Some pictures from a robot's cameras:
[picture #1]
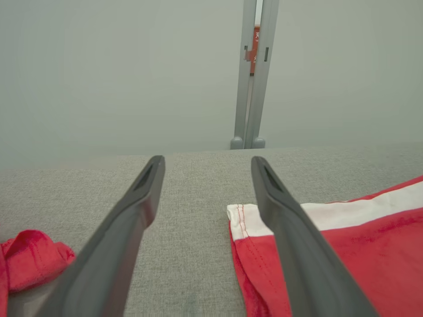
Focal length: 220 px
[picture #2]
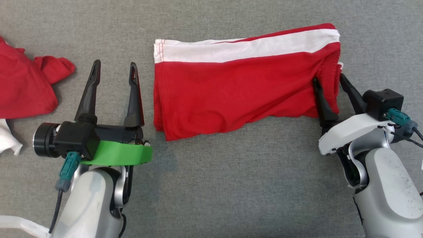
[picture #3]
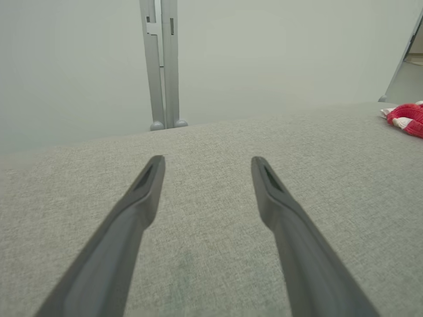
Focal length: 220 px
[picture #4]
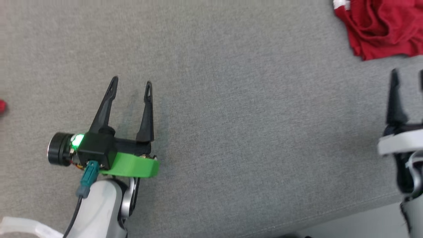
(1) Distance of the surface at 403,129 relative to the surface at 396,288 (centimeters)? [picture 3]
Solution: About 29.9 cm.
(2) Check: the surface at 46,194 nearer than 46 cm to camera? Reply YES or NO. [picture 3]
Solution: YES
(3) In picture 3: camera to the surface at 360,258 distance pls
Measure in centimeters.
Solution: About 15.4 cm from the camera.
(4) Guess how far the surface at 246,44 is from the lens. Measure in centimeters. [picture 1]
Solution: 53.7 cm, roughly.
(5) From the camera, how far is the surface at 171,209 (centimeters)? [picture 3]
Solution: 17.9 cm or so.
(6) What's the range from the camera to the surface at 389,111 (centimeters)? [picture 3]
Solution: That's 38.7 cm.
